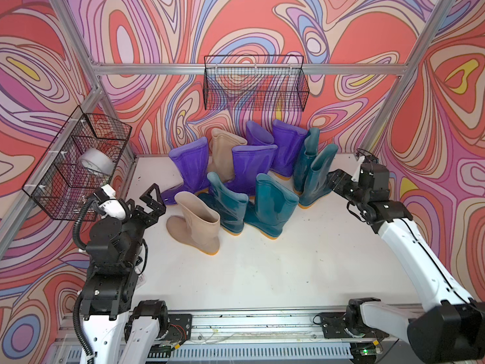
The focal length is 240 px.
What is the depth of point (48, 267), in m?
0.720
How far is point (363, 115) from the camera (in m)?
1.097
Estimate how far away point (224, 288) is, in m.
0.834
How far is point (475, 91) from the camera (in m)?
0.666
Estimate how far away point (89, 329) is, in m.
0.415
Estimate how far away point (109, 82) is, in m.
0.962
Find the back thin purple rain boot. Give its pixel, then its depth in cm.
(256, 134), 98.2 cm
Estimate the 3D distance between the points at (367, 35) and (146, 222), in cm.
94.5
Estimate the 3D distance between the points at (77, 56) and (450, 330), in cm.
121.7
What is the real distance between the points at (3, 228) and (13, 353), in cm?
31.7
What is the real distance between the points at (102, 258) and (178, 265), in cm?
51.0
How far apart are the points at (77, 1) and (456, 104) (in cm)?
121.1
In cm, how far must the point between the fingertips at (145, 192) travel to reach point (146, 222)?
10.2
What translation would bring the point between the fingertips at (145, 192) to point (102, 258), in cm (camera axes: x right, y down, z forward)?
-0.1, 10.7, -20.4
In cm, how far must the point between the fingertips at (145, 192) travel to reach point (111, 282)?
25.0
